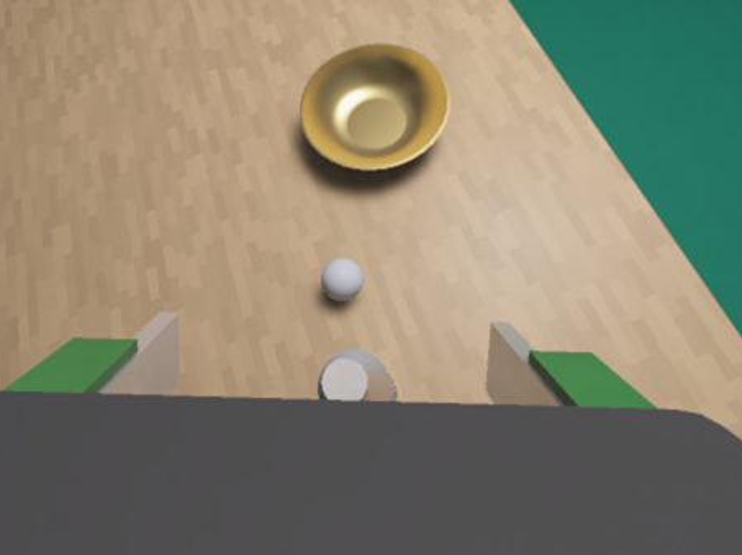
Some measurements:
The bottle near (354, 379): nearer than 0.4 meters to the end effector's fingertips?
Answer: yes
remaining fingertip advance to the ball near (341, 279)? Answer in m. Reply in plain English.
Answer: In the gripper's forward direction, the gap from the tips to the ball near (341, 279) measures 0.319 meters.
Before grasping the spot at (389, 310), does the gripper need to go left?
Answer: no
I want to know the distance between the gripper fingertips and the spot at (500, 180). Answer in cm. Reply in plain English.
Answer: Measured at the fingertips, my distance to the spot at (500, 180) is 43.2 centimeters.
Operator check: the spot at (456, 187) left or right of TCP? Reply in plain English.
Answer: To bring the tool in line with the spot at (456, 187), nudge it right.
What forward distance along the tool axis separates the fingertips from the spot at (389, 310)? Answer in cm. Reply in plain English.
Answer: Along where the gripper points, the separation between its tips and the spot at (389, 310) is 33.7 centimeters.
